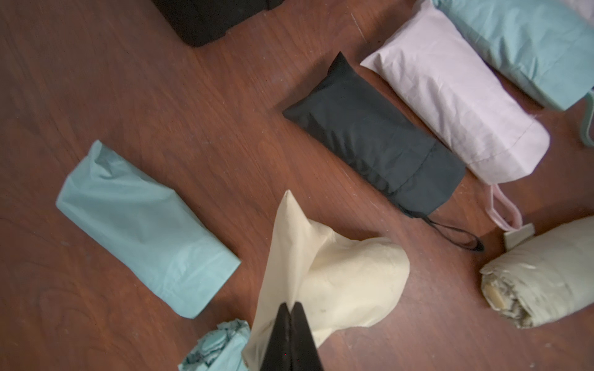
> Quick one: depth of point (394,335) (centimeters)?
Roughly 22 centimeters.
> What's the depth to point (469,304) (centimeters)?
22 centimeters from the camera.
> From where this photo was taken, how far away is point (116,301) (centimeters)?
About 22 centimeters from the camera.
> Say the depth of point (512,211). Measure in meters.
Around 0.22 meters.
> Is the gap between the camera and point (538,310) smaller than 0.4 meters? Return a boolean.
true
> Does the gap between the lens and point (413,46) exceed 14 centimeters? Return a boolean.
true
